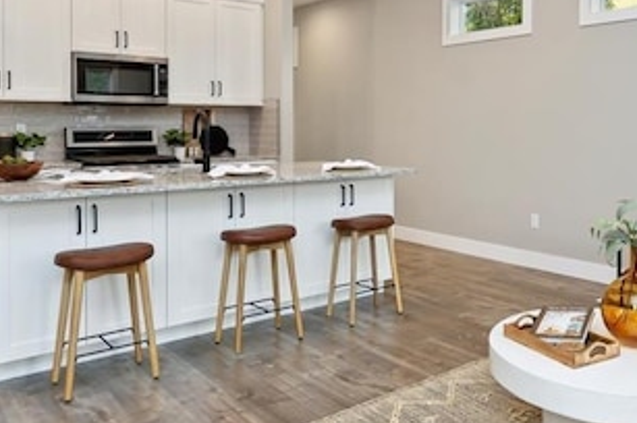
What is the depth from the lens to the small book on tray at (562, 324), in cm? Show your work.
Opposite edges: (534, 324), (589, 324)
Real span across the line of sight ≈ 22.2 cm
Span in the image = 589 − 534 = 55 px
Focal length ≈ 640 px
Distance = focal length × real span ÷ span in the image = 640 × 22.2 ÷ 55 = 258.3 cm
